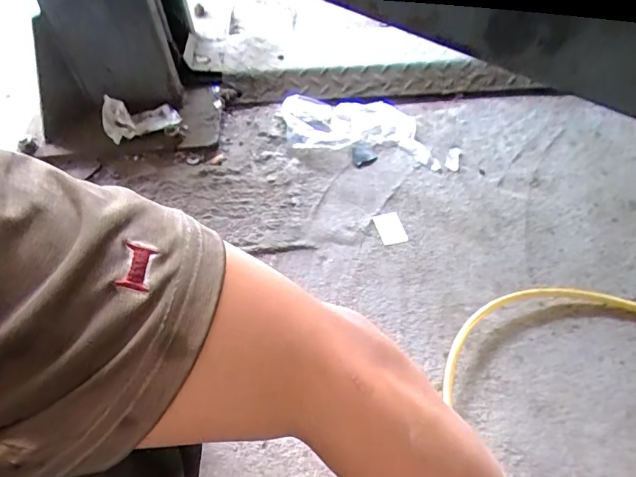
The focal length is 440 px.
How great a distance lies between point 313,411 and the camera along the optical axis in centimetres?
19.3

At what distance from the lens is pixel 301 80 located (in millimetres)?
1049

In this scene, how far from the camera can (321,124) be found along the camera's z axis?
2.931 feet

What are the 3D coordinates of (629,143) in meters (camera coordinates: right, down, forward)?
(0.643, -0.195, 0.916)

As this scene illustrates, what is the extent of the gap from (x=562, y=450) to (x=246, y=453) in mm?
381

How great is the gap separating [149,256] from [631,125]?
109.8 centimetres

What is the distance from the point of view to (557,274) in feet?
2.304

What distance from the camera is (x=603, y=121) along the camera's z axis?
0.983 m

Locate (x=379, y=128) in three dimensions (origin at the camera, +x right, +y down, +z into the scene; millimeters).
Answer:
(129, -230, 928)

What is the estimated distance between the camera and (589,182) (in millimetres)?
848

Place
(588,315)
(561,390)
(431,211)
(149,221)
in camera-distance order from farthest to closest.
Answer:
(431,211), (588,315), (561,390), (149,221)

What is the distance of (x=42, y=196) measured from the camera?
6.16 inches

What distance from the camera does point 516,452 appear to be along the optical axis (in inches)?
21.03

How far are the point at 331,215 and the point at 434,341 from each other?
268 mm

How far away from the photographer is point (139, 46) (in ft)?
2.654

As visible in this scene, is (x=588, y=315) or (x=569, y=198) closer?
(x=588, y=315)

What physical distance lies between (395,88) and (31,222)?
104.3 cm

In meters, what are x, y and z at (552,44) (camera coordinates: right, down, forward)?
(0.241, -0.199, 0.456)

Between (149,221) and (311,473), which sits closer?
(149,221)

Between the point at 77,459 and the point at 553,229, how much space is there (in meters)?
0.780

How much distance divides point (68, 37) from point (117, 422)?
88.2 centimetres

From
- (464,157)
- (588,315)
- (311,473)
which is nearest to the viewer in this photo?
(311,473)

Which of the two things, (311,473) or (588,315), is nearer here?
(311,473)
